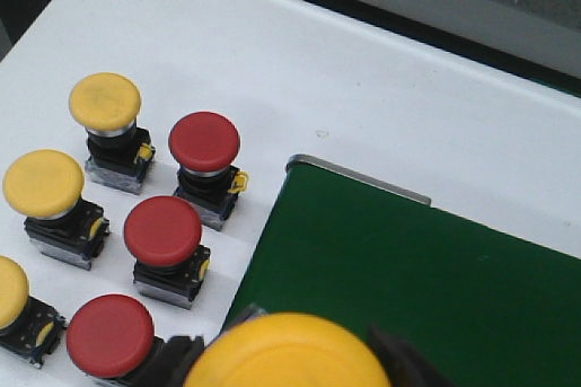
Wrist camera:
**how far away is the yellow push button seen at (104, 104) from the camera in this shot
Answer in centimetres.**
30.0

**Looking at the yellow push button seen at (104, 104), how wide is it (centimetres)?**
3.7

